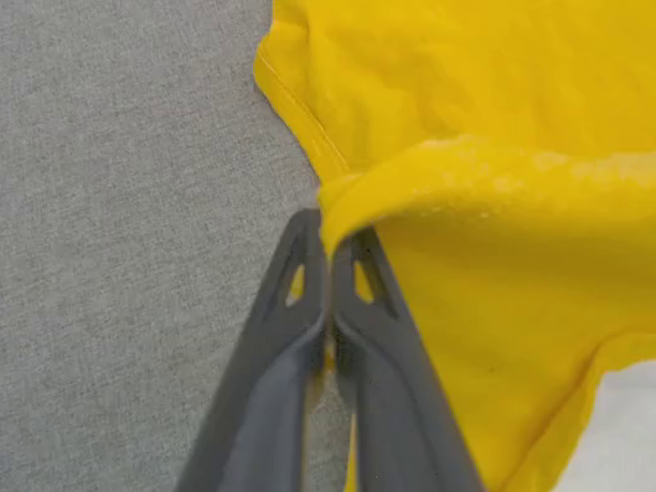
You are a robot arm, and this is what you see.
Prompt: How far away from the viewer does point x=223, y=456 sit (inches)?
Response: 2.5 in.

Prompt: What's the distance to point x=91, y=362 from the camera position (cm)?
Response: 21.0 cm.

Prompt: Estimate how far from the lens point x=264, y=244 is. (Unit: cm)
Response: 22.0 cm.

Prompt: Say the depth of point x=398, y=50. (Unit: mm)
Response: 235 mm.

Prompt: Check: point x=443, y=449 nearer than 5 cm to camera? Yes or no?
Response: No.

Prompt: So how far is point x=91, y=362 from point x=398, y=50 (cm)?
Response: 16.3 cm.

